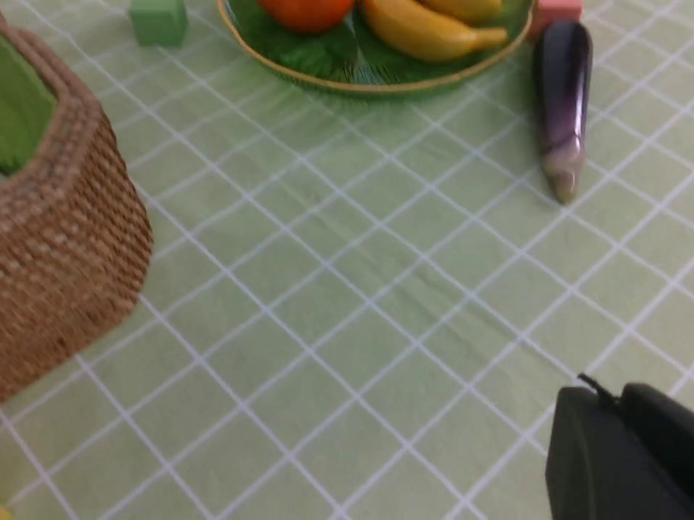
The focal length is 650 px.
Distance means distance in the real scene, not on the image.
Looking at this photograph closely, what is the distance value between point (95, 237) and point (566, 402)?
0.258m

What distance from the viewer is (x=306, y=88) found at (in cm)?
47.4

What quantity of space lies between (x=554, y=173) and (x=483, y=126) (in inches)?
2.79

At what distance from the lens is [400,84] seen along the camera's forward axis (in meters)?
0.471

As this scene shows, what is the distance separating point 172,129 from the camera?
46.2cm

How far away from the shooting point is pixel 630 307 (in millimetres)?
400

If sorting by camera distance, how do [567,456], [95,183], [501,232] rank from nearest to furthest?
[567,456] < [95,183] < [501,232]

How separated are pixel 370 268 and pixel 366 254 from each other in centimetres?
1.1

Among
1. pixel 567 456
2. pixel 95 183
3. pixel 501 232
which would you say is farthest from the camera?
pixel 501 232

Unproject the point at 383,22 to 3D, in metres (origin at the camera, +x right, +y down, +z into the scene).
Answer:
(0.026, -0.171, 0.472)

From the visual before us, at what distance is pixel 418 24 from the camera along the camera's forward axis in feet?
1.512

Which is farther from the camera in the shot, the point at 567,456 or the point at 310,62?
the point at 310,62

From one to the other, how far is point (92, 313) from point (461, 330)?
208 mm

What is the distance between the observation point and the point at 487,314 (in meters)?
0.397

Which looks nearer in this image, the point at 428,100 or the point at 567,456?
the point at 567,456

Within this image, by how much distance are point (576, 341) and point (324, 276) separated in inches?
6.19

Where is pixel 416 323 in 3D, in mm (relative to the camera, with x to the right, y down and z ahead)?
(42, 39, 393)

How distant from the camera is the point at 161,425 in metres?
0.351

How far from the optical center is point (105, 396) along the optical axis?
0.361m

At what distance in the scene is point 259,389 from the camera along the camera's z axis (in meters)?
0.364

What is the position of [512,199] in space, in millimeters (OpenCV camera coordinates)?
(112, -41, 441)

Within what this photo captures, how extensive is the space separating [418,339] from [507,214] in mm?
113

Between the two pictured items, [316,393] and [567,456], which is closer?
[567,456]
